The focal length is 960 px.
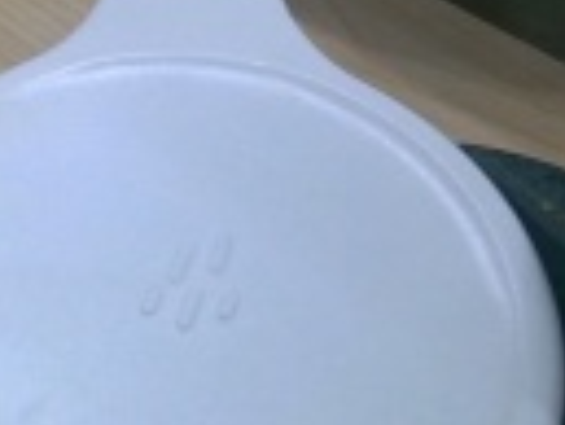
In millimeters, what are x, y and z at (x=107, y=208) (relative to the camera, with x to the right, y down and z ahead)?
(-15, 0, 82)

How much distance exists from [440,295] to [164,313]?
2.3cm

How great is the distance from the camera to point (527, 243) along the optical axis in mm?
90

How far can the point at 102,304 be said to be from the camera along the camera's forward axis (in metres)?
0.077

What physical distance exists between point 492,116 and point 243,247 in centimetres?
24.4

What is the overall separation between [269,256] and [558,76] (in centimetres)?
27.0

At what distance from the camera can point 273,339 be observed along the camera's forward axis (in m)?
0.078

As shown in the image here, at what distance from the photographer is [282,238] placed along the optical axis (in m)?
0.084

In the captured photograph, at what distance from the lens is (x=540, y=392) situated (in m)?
0.081

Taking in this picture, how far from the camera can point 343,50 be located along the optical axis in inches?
12.73

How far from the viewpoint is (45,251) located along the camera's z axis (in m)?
0.078

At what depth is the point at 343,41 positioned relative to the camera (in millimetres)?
325

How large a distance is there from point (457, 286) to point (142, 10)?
5.1 centimetres

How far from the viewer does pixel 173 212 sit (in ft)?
0.273

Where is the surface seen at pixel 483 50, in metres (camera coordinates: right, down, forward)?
(0.065, -0.054, 0.334)

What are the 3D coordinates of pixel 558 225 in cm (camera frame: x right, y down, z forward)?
(2.3, 0.1, 9.0)
